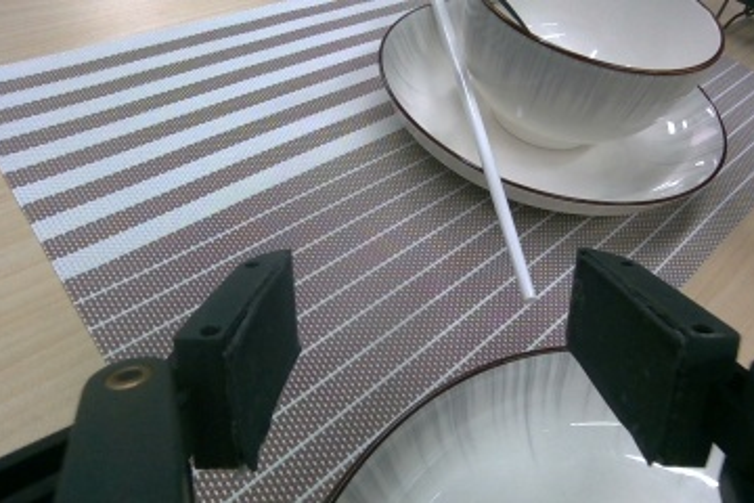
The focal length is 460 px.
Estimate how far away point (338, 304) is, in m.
0.177
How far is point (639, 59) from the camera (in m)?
0.232
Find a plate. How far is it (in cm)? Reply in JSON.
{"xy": [514, 436], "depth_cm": 13.2}
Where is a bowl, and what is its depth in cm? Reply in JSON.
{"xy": [583, 74], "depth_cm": 17.3}
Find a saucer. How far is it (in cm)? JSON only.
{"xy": [618, 177], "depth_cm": 23.3}
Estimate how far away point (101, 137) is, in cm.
21.4
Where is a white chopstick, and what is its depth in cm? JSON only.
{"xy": [459, 70], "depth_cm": 21.9}
